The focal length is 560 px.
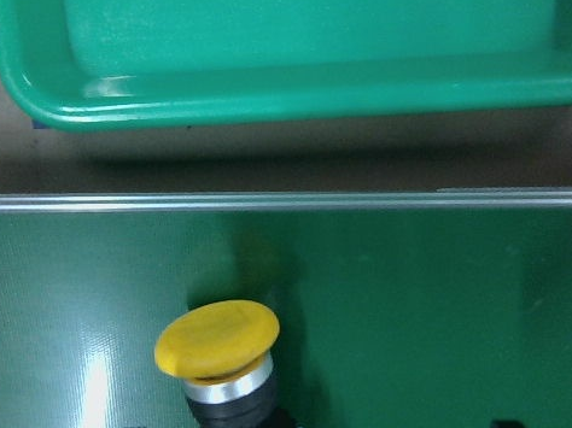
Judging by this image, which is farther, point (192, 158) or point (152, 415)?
point (192, 158)

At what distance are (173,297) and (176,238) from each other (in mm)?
20

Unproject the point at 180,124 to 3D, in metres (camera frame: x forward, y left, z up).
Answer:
(0.217, 0.041, 0.034)

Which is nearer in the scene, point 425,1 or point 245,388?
point 245,388

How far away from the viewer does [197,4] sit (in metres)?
0.227

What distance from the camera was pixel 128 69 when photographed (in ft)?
0.765

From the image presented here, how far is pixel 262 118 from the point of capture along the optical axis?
0.215m

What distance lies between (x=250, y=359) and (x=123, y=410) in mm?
59

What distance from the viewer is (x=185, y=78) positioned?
0.751 ft

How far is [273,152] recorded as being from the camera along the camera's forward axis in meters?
0.242

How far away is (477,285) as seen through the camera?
0.183 m

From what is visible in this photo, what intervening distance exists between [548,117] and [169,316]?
6.84 inches

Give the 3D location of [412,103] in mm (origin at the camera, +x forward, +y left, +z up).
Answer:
(212, -47, 41)

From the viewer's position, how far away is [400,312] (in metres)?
0.185

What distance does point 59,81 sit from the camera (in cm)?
22.2

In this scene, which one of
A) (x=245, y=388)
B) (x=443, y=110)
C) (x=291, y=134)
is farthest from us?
(x=291, y=134)

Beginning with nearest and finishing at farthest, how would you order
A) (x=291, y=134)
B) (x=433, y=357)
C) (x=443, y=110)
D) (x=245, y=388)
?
(x=245, y=388)
(x=433, y=357)
(x=443, y=110)
(x=291, y=134)

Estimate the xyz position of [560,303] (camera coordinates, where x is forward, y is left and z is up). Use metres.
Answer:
(0.183, -0.089, -0.029)

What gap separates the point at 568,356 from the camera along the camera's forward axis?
0.187 meters

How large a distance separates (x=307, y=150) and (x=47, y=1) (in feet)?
0.390

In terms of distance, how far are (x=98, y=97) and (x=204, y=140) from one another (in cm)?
4.6

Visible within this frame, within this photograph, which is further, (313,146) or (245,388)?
(313,146)

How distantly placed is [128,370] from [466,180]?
0.158 meters
